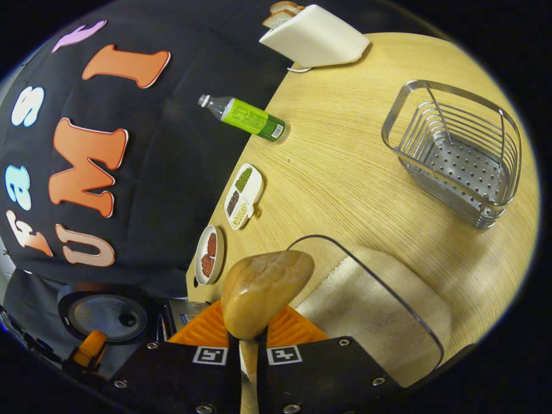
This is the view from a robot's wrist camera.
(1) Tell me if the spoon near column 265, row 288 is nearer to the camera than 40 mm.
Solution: No
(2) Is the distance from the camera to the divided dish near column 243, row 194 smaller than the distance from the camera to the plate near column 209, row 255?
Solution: Yes
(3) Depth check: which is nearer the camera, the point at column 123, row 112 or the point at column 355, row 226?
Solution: The point at column 355, row 226 is closest.
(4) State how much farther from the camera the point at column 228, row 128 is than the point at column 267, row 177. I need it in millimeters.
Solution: Depth difference is 133 mm.
